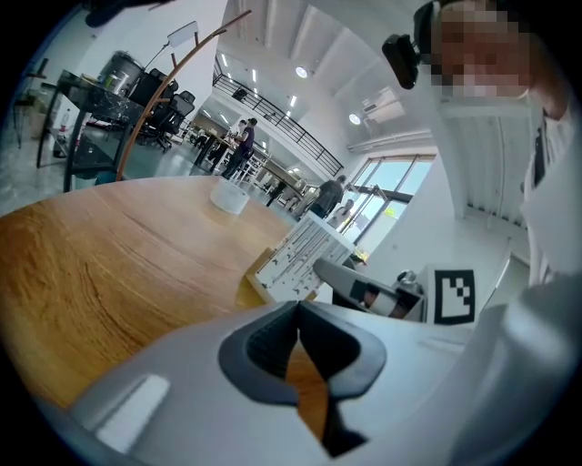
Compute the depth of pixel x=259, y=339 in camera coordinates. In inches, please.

~2.5 inches

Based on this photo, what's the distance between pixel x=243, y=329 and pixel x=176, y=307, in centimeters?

~9.2 centimeters

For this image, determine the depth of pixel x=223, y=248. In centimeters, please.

~22.7 centimeters

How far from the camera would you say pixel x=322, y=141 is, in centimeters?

~500.3 centimeters

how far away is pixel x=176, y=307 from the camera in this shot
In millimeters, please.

~97 millimeters

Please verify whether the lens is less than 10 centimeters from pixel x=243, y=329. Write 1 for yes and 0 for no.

1

